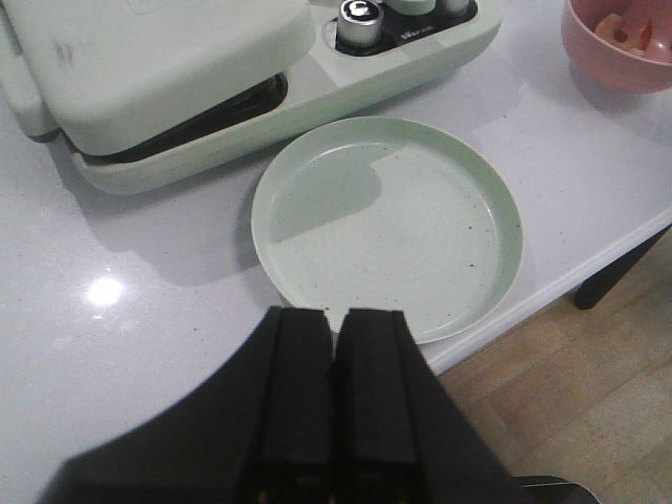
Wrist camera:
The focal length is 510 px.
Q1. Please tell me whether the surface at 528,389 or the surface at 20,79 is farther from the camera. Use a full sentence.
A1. Of the surface at 528,389 and the surface at 20,79, the more remote from the camera is the surface at 528,389.

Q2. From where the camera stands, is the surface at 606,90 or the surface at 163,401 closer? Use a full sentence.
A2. Weighing the surface at 606,90 against the surface at 163,401 for camera distance, the nearer is the surface at 163,401.

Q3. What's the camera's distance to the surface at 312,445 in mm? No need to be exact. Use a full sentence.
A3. Along the camera's viewing axis, the surface at 312,445 is 74 millimetres out.

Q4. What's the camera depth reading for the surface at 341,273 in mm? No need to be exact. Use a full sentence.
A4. The image puts the surface at 341,273 at a depth of 342 millimetres.

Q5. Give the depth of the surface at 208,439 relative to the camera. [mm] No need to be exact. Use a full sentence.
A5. The distance from the camera to the surface at 208,439 comes out to 70 millimetres.

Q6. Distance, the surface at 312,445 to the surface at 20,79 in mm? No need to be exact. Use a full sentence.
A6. The actual distance between the surface at 312,445 and the surface at 20,79 is close to 317 millimetres.

